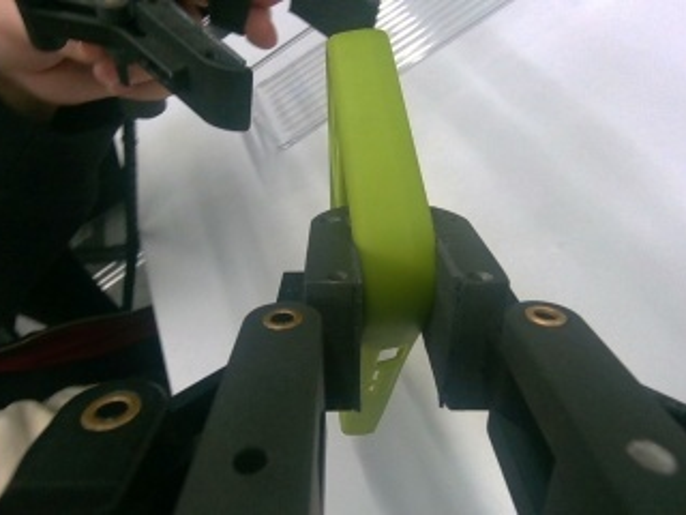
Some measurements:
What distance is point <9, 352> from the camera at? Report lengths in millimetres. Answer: About 367 mm.
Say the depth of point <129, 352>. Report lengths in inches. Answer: About 16.9 in.
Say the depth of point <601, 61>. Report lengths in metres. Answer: About 0.290 m.
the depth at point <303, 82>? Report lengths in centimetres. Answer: About 40.1 cm.
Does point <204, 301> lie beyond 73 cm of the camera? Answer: No.
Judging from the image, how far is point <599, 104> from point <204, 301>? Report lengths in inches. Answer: About 11.3 in.
